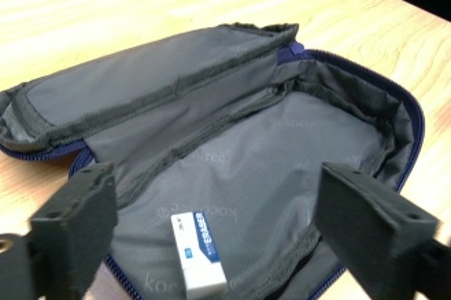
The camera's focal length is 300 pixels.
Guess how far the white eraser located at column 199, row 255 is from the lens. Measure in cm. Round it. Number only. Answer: 14
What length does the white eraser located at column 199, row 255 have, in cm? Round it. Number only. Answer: 4
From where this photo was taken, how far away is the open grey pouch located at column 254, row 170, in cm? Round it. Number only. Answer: 19
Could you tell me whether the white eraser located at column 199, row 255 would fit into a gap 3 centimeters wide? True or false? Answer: True.
